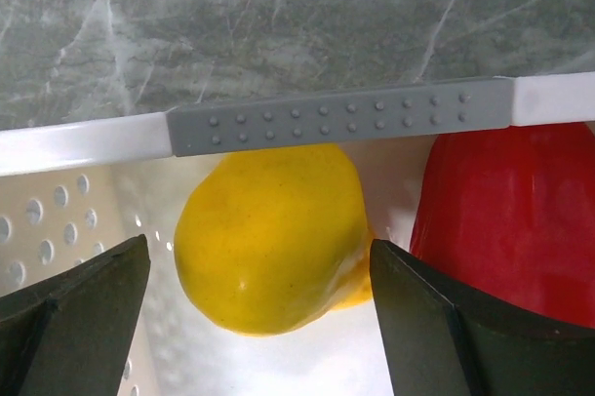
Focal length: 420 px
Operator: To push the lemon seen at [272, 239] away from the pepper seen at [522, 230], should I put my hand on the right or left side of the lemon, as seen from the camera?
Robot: Right
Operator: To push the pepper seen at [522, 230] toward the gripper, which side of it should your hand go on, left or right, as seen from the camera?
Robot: Right
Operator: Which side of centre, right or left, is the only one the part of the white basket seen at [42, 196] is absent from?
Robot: Right
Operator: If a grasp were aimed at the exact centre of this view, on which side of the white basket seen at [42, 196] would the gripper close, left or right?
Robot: Right
